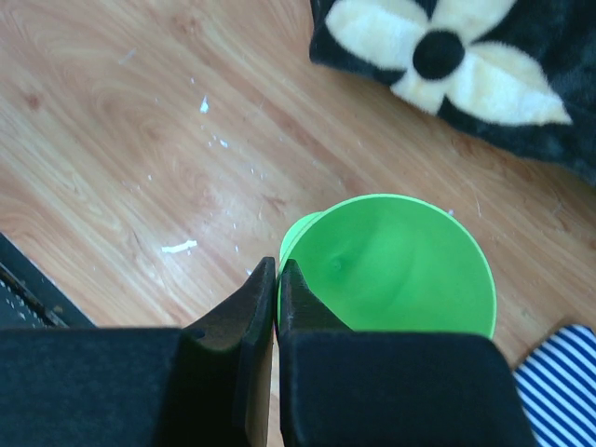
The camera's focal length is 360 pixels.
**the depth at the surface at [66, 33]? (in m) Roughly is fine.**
The depth is 0.36 metres.

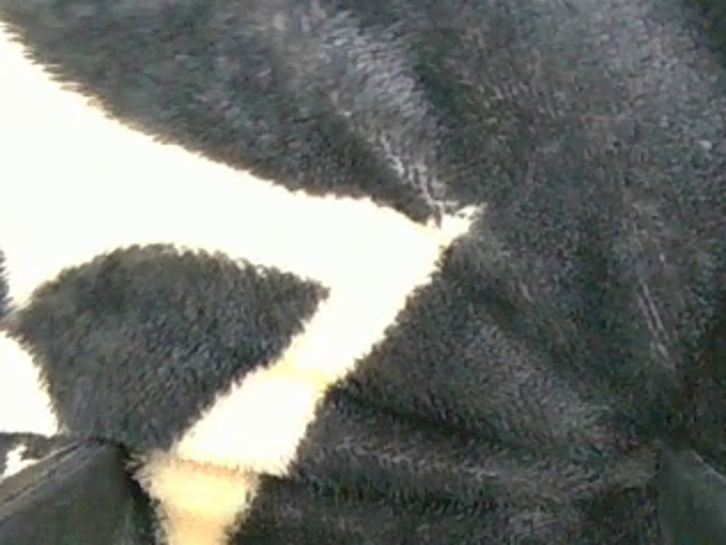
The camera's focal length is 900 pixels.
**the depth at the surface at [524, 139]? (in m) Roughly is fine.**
The depth is 0.13 metres.

